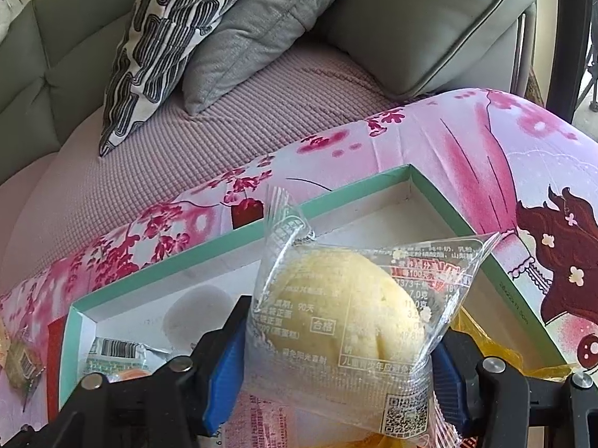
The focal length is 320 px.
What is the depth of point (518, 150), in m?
0.233
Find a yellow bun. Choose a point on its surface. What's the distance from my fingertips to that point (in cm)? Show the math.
Where the fingertips would meet: at (336, 305), depth ≈ 12.9 cm
Yellow bun: at (331, 305), depth ≈ 9.5 cm
Forward = object depth - fingertip depth = 9.5 - 12.9 = -3.4 cm
Right of the fingertips ≈ -0.2 cm
Down from the fingertips ≈ -1.0 cm
Straight-line distance = √(forward² + right² + down²) = √((-3.4)² + (-0.2)² + (-1.0)²) = 3.5 cm
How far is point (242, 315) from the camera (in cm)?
10.3
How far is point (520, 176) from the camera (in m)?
0.215
